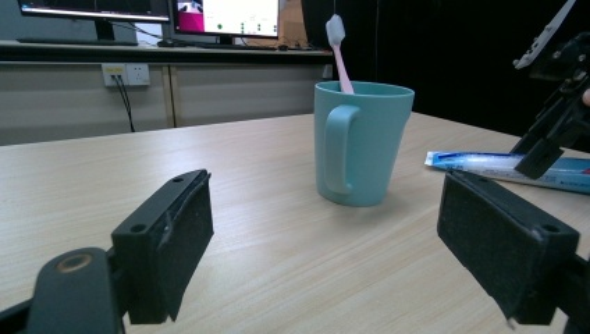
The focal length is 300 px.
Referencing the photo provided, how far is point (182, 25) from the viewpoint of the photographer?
5.120 ft

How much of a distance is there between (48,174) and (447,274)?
1.242 feet

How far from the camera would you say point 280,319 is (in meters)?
0.159

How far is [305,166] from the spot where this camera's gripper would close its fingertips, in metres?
0.247

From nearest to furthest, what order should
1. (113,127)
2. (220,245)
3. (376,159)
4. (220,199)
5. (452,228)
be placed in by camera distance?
(452,228) < (220,245) < (376,159) < (220,199) < (113,127)

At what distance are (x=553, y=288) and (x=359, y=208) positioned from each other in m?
0.207

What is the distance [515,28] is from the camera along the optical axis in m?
0.847

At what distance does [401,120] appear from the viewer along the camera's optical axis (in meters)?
0.244

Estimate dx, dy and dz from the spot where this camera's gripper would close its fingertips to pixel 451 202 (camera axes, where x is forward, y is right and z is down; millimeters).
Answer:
(-20, 39, 3)

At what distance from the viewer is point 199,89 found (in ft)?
4.689

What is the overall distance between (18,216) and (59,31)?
6.736ft

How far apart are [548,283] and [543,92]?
99.2 centimetres

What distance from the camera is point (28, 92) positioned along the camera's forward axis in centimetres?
107.5

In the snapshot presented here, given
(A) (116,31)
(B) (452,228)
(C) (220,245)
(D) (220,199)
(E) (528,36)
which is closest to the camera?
(B) (452,228)

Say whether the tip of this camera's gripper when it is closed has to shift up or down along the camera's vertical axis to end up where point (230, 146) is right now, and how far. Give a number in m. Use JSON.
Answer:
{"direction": "up", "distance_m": 0.036}

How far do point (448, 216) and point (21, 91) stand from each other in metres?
1.434

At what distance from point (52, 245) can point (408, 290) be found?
0.238 meters

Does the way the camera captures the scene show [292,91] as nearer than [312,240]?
No

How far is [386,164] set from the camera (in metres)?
0.259

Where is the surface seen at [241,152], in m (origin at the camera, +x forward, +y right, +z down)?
(0.396, -0.070, -0.020)

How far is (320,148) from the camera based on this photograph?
269 millimetres

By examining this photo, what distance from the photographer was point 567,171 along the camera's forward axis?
0.311m

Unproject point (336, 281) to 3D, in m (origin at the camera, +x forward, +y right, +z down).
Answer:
(0.186, 0.025, 0.071)

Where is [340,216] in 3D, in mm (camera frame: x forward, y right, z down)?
(257, 38, 42)

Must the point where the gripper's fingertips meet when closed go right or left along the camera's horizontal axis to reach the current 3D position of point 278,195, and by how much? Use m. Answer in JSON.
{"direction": "left", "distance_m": 0.025}

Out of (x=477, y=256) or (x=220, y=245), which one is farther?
(x=220, y=245)
